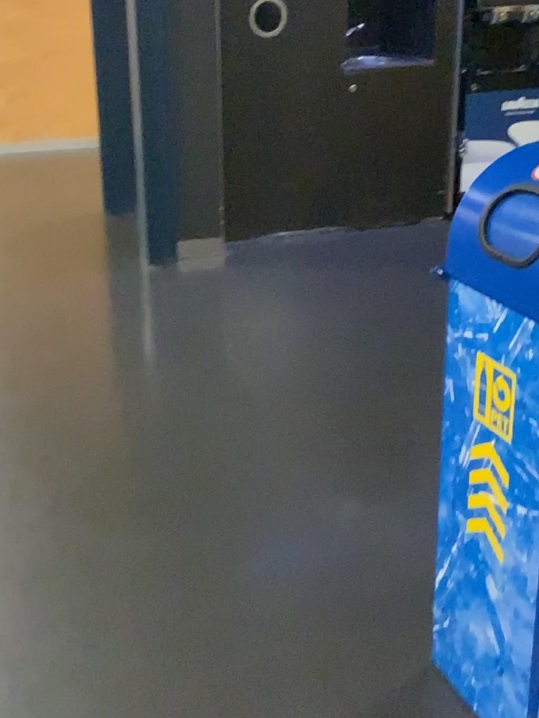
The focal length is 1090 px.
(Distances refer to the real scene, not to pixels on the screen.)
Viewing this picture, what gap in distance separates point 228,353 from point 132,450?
831mm

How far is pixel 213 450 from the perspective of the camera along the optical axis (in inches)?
129

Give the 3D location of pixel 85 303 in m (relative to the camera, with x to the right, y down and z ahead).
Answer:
(-0.78, -0.24, 4.58)

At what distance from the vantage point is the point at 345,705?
2198 mm

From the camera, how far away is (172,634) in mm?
2408

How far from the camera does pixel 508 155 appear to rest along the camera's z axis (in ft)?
6.41

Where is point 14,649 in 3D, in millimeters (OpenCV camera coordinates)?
(-555, 633, 2353)

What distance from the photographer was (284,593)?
2565 mm

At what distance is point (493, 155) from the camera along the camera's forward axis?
1960 mm

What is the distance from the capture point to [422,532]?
9.27ft

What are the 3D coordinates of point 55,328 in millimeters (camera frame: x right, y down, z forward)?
(-850, -121, 4281)

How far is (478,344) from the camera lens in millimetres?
1856

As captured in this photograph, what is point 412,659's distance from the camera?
2.35m
